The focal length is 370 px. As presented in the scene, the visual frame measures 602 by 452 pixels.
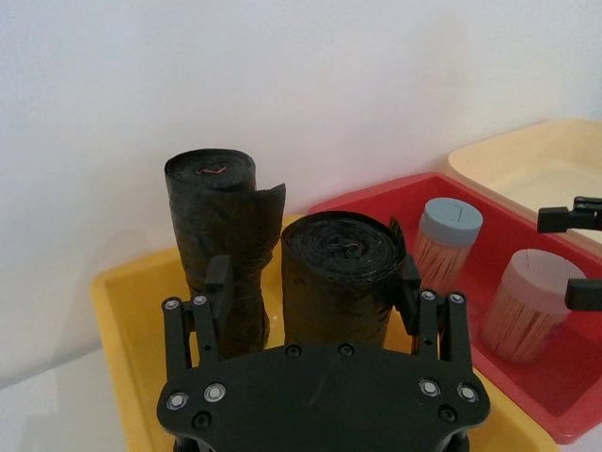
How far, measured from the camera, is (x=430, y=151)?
0.445 metres

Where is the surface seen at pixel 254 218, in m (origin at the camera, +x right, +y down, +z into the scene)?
(-0.024, -0.004, 0.198)

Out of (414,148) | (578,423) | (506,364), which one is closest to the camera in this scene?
(578,423)

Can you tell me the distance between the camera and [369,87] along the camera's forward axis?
0.335 meters

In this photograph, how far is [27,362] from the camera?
27.7 cm

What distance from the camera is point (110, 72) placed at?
0.214 meters

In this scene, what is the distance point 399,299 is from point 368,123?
0.238 metres

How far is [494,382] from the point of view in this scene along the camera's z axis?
207 millimetres

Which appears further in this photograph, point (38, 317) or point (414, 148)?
point (414, 148)

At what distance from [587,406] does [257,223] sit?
0.206 metres

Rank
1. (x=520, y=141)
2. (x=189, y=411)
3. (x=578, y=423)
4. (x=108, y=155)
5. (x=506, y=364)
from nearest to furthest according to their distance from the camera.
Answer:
1. (x=189, y=411)
2. (x=578, y=423)
3. (x=108, y=155)
4. (x=506, y=364)
5. (x=520, y=141)

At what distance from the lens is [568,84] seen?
22.48 inches

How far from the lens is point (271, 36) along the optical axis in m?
0.254

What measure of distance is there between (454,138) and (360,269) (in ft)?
1.241

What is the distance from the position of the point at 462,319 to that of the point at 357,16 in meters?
0.252

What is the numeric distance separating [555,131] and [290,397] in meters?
0.653

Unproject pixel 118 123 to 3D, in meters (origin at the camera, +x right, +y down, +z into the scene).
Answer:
(-0.114, -0.065, 0.232)

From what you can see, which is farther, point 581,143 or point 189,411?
point 581,143

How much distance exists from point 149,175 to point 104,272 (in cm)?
8.1

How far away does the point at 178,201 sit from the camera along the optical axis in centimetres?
19.7

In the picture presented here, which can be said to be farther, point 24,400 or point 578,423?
point 24,400

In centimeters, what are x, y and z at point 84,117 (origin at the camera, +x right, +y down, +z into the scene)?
(-12.9, -6.6, 21.9)

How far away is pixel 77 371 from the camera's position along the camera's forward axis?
0.933 ft
